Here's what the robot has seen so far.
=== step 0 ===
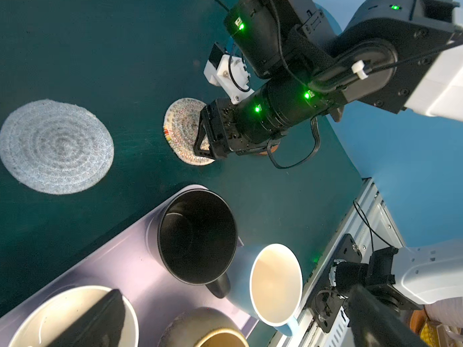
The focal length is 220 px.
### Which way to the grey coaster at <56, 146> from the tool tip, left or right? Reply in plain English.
Hmm, left.

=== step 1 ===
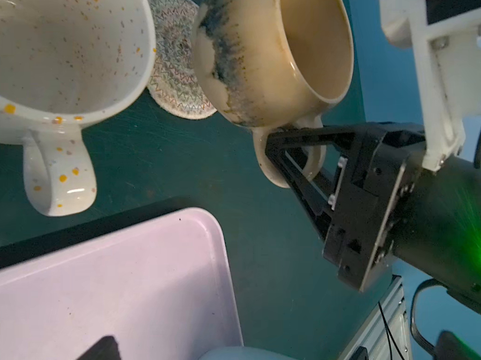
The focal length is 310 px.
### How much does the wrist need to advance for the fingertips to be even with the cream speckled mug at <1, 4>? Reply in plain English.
14.4 cm or so.

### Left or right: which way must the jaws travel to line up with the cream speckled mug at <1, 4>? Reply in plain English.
Left!

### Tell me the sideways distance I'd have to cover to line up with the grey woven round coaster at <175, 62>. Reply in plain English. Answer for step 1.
My estimate is 8.5 cm to the left.

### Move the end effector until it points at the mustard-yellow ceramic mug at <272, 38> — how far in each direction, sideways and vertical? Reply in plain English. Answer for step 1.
The offset is 0.0 cm to the left and 7.0 cm up.

